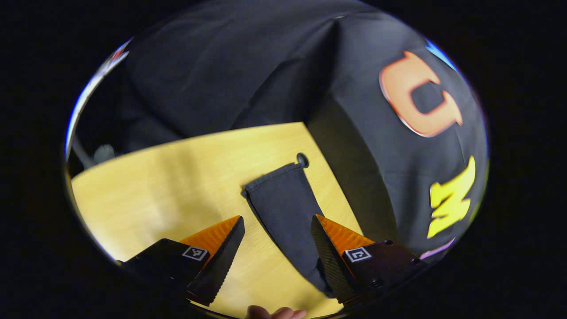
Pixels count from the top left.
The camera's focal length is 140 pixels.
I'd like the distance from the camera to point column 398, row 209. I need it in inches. ~14.0 inches
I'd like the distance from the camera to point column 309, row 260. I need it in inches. ~10.7 inches
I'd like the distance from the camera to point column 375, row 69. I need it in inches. ~10.6 inches
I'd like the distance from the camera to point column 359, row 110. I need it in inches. ~14.2 inches
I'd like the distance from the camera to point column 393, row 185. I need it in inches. ~14.1 inches
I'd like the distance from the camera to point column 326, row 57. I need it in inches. ~13.0 inches
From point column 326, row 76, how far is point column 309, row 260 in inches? ~24.0 inches
